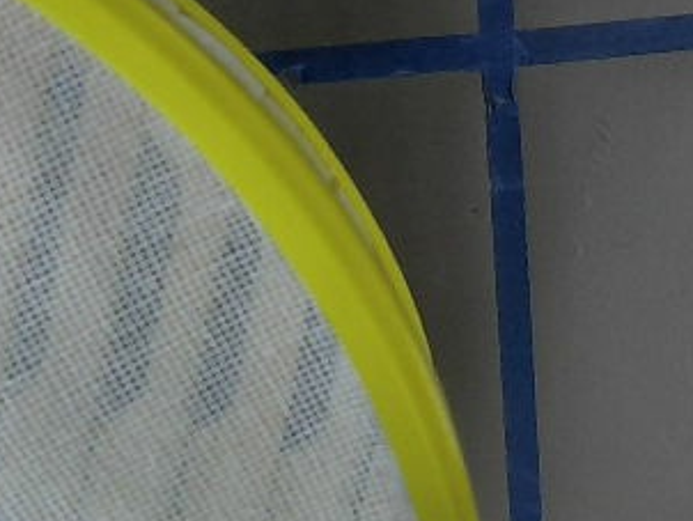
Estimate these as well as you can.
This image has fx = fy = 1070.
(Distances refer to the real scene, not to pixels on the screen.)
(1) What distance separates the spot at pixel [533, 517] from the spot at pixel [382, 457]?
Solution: 19.4cm
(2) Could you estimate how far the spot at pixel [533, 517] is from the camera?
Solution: 32.8cm
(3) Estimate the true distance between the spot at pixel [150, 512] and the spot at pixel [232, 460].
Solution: 1.6cm
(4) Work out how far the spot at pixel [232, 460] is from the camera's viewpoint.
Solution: 15.9cm
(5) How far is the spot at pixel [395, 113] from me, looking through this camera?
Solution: 29.8cm
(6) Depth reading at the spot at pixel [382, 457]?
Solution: 14.8cm
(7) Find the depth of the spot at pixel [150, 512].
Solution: 16.4cm
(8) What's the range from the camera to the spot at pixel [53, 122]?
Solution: 15.3cm
